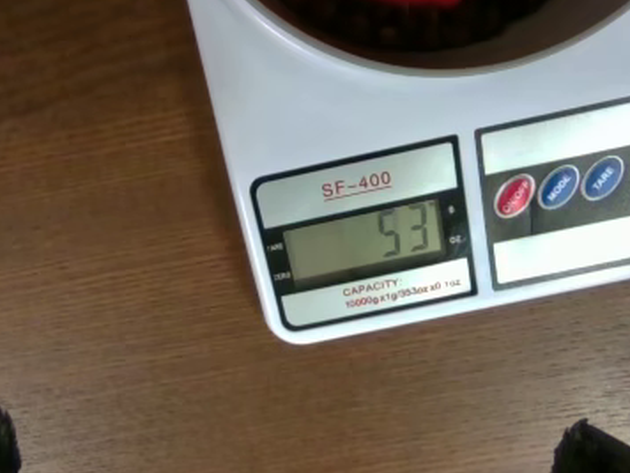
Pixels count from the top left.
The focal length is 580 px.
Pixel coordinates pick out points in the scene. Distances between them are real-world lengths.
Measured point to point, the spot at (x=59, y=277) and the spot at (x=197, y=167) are 0.068 meters apart.
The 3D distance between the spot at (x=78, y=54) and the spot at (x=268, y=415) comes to 0.151 meters.
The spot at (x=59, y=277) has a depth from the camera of 0.214 meters.
